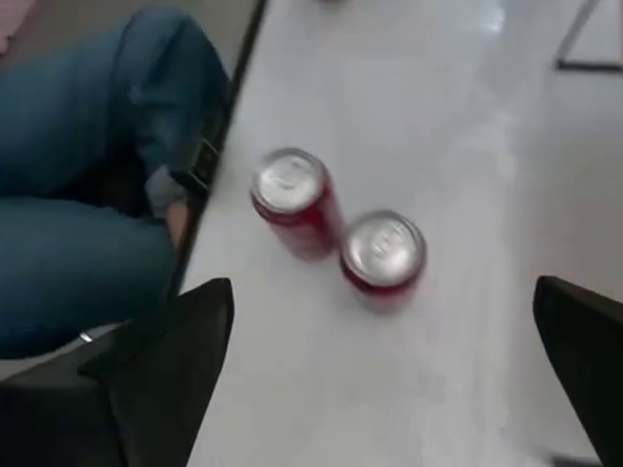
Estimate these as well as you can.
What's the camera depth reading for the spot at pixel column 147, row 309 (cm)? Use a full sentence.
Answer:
The spot at pixel column 147, row 309 appears at a camera distance of 63.1 cm.
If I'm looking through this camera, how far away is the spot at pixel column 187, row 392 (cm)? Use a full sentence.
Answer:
The estimated depth of the spot at pixel column 187, row 392 from the camera is 8.3 cm.
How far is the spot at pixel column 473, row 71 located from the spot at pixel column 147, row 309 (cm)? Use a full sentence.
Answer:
Taking depth into account, the spot at pixel column 473, row 71 and the spot at pixel column 147, row 309 are 54.6 cm apart.
